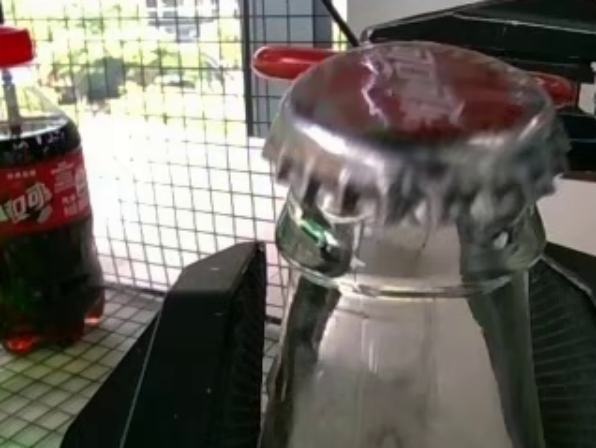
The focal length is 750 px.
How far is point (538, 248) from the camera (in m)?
0.08
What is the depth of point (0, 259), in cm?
34.3
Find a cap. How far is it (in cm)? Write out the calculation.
Pixel: (396, 130)
Endpoints: (268, 137), (558, 127)
Size in pixels = √((558 − 268)² + (137 − 127)²) = 290 px
Physical size ≈ 3.1 cm
Depth = focal length × physical size / size in pixels = 750 × 3.1 / 290 = 8.0 cm
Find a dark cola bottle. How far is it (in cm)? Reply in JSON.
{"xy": [17, 149], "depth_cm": 33.0}
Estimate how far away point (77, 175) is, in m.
0.35
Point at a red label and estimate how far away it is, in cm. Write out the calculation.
Pixel: (44, 195)
Endpoints: (22, 167), (33, 231)
Size in pixels = √((33 − 22)² + (231 − 167)²) = 65 px
Physical size ≈ 3.0 cm
Depth = focal length × physical size / size in pixels = 750 × 3.0 / 65 = 34.6 cm
